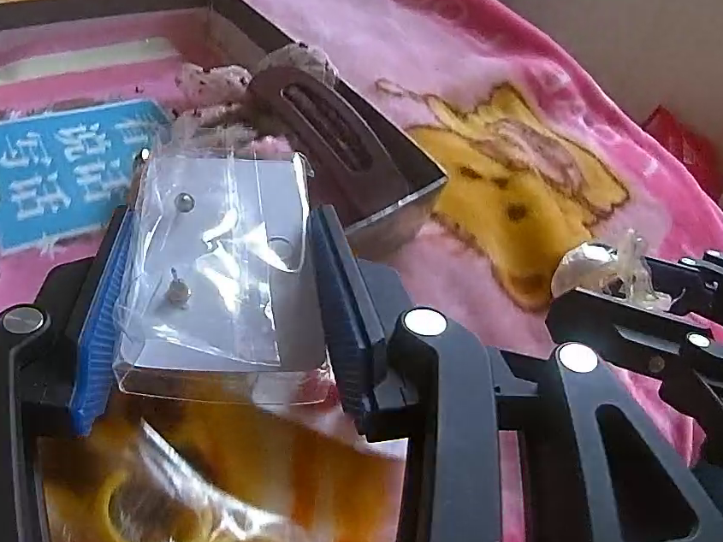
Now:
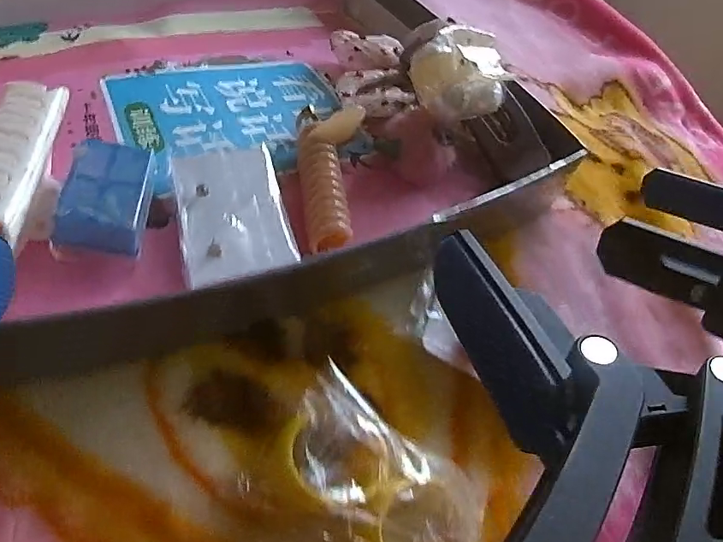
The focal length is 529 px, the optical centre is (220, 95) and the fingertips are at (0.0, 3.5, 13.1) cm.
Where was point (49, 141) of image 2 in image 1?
out of view
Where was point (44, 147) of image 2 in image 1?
out of view
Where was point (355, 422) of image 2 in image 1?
[171, 482]
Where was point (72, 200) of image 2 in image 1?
out of view
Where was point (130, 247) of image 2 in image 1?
out of view
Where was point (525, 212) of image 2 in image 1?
[383, 244]
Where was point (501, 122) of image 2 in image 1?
[354, 151]
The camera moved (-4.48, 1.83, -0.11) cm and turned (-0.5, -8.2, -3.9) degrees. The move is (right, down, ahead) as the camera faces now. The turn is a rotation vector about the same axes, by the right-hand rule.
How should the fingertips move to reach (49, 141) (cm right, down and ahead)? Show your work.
Match in image 1: out of view, so can't triangulate
Depth by eye ~ 17.9 cm
Right of the camera ~ -6.0 cm
Down from the camera ~ 1.6 cm
From the fingertips = (right, down, depth) - fingertips = (-6.0, 1.6, 17.9) - (0.0, 3.5, 13.1) = (-6.0, -1.9, 4.8) cm
Between the fingers? no
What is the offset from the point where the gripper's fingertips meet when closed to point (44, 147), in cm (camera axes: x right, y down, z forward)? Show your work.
Match in image 1: out of view, so can't triangulate
Depth by eye ~ 17.5 cm
Right of the camera ~ -6.1 cm
Down from the camera ~ 1.8 cm
From the fingertips = (right, down, depth) - fingertips = (-6.1, 1.8, 17.5) - (0.0, 3.5, 13.1) = (-6.1, -1.7, 4.4) cm
Between the fingers? no
